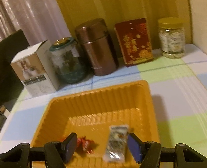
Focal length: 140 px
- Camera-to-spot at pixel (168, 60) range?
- 47.8 centimetres.
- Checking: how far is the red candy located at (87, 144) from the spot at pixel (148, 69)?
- 32.0 centimetres.
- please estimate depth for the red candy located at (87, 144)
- 28.1 centimetres.
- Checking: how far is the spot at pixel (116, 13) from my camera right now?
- 48.8 centimetres.
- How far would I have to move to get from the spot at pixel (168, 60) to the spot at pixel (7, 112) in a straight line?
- 107.8 centimetres.
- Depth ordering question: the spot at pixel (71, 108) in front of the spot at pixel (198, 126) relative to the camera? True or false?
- False.
